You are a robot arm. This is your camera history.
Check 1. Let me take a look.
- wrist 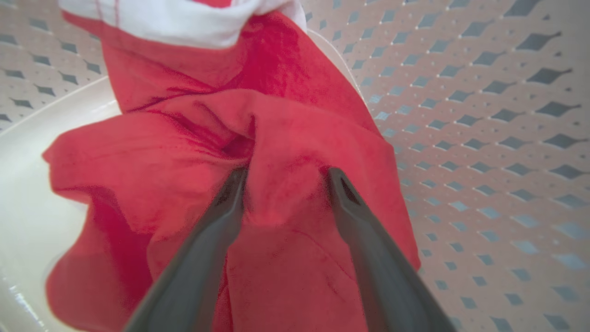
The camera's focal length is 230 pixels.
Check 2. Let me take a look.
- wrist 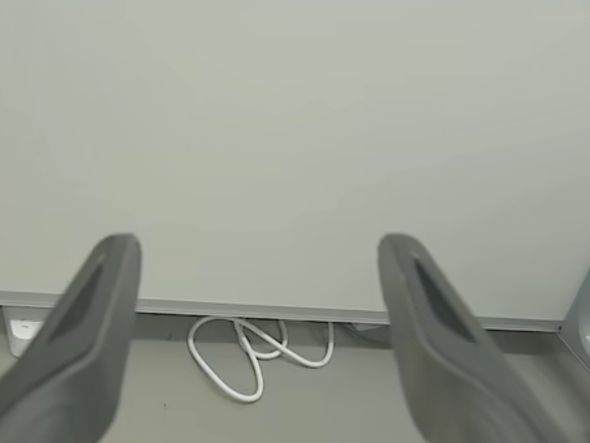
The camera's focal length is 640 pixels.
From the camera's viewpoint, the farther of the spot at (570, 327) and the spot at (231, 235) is the spot at (570, 327).
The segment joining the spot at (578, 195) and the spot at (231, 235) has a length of 44 cm.
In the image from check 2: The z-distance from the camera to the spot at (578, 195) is 80 cm.
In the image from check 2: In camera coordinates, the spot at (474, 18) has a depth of 66 cm.
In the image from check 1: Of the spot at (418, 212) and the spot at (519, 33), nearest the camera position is the spot at (519, 33).
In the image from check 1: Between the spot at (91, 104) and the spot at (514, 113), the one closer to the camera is the spot at (514, 113).
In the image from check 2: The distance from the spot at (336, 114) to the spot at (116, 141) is 24 cm.
